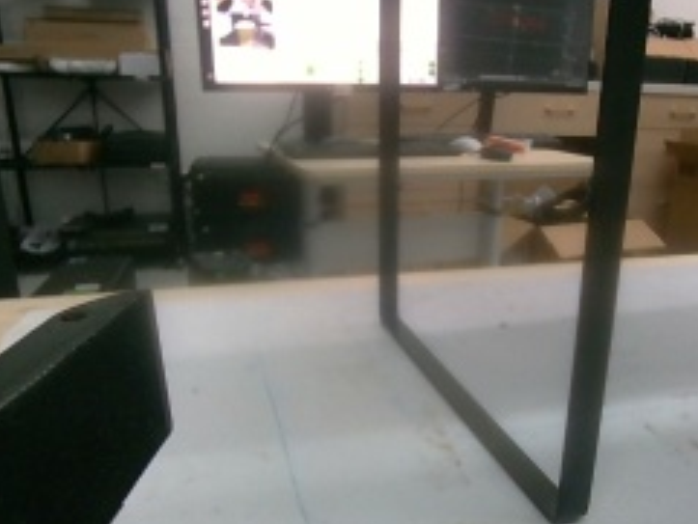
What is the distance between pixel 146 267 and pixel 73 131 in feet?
2.37

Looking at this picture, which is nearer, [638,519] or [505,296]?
[638,519]

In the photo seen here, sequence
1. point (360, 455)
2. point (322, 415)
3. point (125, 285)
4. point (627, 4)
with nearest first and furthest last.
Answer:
point (627, 4)
point (360, 455)
point (322, 415)
point (125, 285)

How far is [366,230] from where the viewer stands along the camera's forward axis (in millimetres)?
1812

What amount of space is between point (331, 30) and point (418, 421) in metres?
1.48

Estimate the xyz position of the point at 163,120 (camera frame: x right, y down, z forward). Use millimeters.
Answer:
(-784, -604, 2800)

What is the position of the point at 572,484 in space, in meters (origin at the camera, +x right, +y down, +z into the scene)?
(0.071, 0.071, 0.191)

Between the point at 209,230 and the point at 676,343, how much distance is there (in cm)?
209.3

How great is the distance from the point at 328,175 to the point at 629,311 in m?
1.00

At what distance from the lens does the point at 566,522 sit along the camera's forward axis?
197mm

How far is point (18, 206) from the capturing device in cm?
306.4

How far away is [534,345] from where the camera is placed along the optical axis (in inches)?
13.32

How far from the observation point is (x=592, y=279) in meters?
0.17

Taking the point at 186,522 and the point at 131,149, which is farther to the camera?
the point at 131,149

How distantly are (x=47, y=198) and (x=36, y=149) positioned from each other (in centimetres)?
35.1

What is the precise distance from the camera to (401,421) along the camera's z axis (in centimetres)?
26.3

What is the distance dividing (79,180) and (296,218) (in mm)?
1702

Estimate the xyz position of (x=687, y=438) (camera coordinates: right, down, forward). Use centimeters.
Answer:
(14.0, 7.3, 24.4)

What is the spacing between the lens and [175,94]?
2995mm

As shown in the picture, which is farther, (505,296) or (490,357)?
(505,296)

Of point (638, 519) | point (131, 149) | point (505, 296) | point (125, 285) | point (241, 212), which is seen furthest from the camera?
point (131, 149)

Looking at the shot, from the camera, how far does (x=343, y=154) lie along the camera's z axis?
1.50 metres

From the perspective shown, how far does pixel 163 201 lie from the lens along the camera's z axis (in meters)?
3.16
